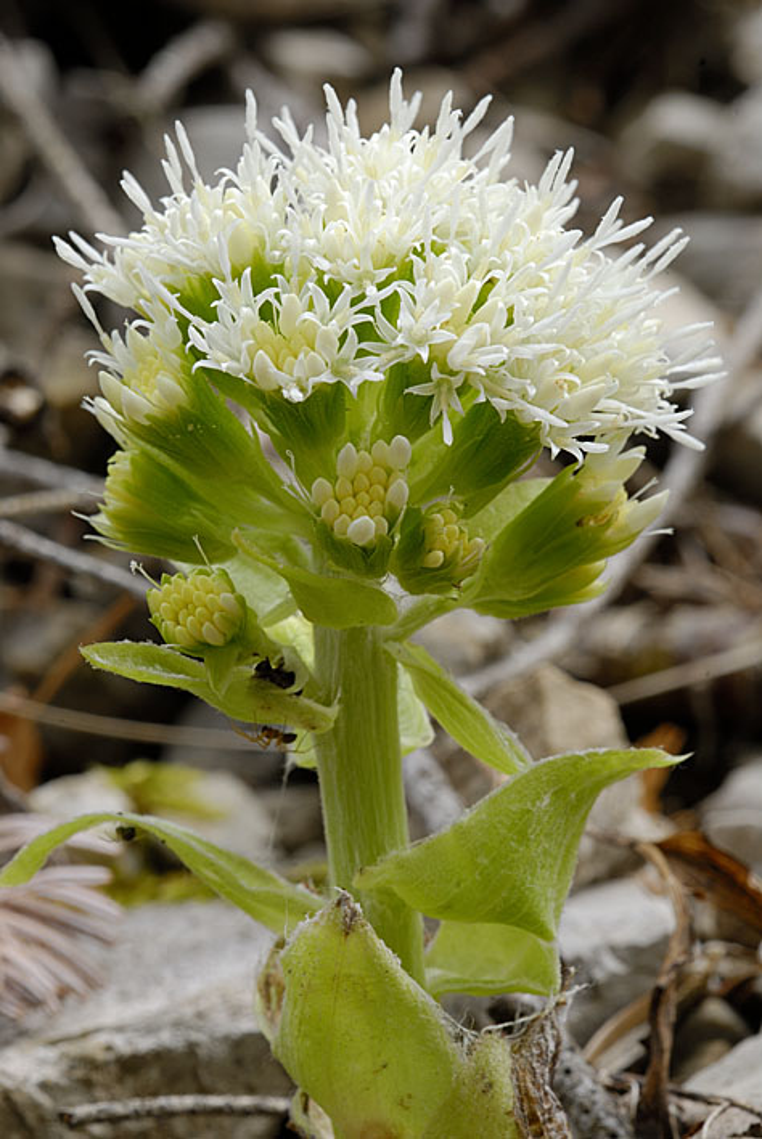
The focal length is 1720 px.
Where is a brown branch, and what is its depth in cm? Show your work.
Location: (171, 1109)
Edges: (58, 1115), (288, 1102)
Size in pixels = sqrt((288 - 58)^2 + (1115 - 1102)^2) = 230 px
Real size ≈ 2.6 cm
Distance from the camera = focal length * real size / size in pixels = 1720 * 2.6 / 230 = 19.4 cm
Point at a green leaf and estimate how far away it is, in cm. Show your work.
Location: (510, 845)
Edges: (413, 906), (661, 752)
Size in pixels = sqrt((661 - 413)^2 + (906 - 752)^2) = 292 px
Real size ≈ 2.8 cm
Distance from the camera = focal length * real size / size in pixels = 1720 * 2.8 / 292 = 16.5 cm
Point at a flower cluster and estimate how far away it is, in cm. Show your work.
Location: (383, 368)
Edges: (94, 354), (711, 378)
Size in pixels = sqrt((711 - 94)^2 + (378 - 354)^2) = 617 px
Real size ≈ 5.9 cm
Distance from the camera = focal length * real size / size in pixels = 1720 * 5.9 / 617 = 16.4 cm
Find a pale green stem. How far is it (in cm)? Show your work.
Location: (364, 778)
Edges: (344, 630), (418, 980)
Size in pixels = sqrt((418 - 344)^2 + (980 - 630)^2) = 358 px
Real size ≈ 3.6 cm
Distance from the camera = focal length * real size / size in pixels = 1720 * 3.6 / 358 = 17.3 cm
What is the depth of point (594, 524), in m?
0.17
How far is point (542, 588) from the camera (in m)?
0.17
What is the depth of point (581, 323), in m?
0.16
